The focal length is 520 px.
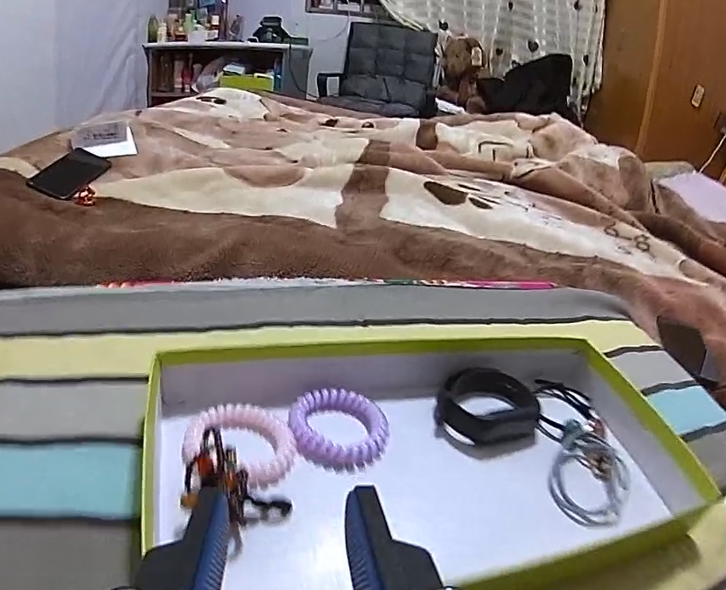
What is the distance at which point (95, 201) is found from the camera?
675 millimetres

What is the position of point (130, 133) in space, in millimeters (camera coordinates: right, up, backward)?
(-438, 330, -910)

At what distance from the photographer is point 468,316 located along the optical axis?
398mm

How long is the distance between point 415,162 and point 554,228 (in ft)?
1.110

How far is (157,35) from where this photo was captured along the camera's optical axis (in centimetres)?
221.8

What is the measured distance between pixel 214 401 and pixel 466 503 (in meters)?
0.141

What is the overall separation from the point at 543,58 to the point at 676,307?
6.797 feet

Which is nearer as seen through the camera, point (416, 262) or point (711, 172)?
point (416, 262)

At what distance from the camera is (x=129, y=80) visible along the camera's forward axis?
2142 millimetres

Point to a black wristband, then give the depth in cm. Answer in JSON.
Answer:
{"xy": [485, 418], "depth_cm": 26.3}

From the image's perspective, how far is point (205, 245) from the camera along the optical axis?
0.574 metres

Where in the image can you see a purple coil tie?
[338,429]

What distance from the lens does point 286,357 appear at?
275mm

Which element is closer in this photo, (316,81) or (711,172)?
(711,172)

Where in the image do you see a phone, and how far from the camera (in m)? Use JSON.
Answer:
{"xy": [66, 173], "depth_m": 0.711}

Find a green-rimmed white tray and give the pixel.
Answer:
(654, 523)

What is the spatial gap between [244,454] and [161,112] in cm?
107.3

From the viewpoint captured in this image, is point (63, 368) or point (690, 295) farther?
point (690, 295)

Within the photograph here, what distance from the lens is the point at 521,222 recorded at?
2.713 feet

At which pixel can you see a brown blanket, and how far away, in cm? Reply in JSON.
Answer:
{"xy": [375, 203], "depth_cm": 83.7}

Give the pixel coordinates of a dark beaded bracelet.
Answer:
[226,478]

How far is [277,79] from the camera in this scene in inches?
89.44

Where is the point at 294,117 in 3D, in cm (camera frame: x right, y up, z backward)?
(-18.2, 51.3, -142.9)
